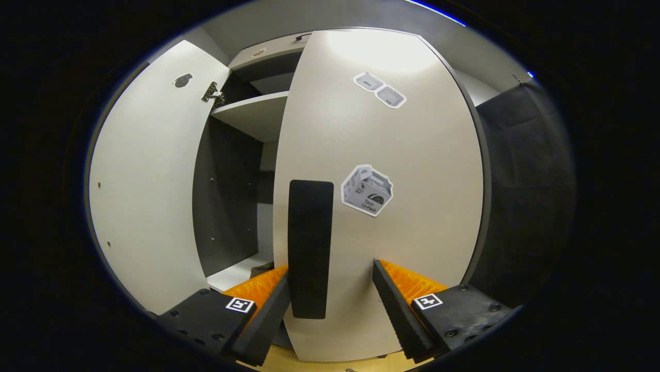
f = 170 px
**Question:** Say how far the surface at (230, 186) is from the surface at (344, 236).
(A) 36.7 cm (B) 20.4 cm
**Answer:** (A) 36.7 cm

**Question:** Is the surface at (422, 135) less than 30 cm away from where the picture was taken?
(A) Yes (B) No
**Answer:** (A) Yes

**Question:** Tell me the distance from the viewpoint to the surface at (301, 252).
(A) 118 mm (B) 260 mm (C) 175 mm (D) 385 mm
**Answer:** (A) 118 mm

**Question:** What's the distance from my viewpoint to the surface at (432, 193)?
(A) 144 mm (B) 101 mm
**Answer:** (A) 144 mm

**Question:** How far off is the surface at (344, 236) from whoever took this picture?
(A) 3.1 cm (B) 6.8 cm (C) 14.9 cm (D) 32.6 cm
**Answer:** (C) 14.9 cm

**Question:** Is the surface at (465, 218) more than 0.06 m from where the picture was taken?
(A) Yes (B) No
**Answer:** (A) Yes

